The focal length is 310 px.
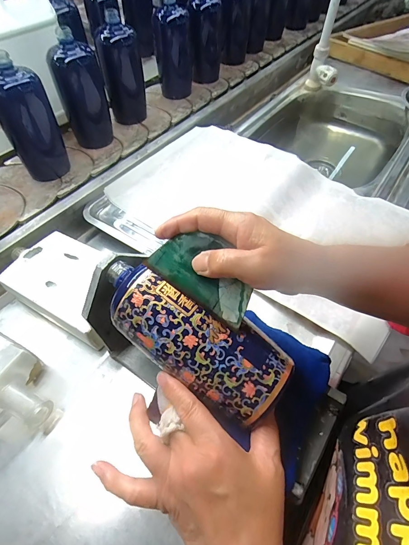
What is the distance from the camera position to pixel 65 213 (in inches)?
20.27

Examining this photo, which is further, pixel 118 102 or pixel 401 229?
pixel 118 102

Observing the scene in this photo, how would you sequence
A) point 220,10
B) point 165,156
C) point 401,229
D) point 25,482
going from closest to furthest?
1. point 25,482
2. point 401,229
3. point 165,156
4. point 220,10

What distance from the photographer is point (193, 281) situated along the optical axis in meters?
0.260

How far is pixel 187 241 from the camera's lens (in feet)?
0.862

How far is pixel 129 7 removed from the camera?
0.875 m

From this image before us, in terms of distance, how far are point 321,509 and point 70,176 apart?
0.602 m

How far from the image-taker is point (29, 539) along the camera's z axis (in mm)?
273

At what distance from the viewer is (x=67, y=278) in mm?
402

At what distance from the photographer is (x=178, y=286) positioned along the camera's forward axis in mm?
263

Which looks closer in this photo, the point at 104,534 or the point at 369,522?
the point at 369,522

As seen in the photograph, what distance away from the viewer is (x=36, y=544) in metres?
0.272

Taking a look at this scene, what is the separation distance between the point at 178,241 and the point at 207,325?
0.248ft

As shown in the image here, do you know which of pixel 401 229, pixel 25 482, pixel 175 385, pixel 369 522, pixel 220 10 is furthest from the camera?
pixel 220 10

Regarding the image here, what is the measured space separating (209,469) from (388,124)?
893mm

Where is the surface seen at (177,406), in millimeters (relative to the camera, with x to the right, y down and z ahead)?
(-22, 108, 247)

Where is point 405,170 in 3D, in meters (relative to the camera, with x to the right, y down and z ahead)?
(0.378, -0.192, 0.578)

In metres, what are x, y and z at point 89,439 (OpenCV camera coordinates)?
(-0.123, 0.179, 0.327)

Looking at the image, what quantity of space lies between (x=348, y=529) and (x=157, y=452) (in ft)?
0.459

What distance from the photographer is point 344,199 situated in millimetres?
528

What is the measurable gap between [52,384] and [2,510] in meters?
0.121

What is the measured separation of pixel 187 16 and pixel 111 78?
0.243 m
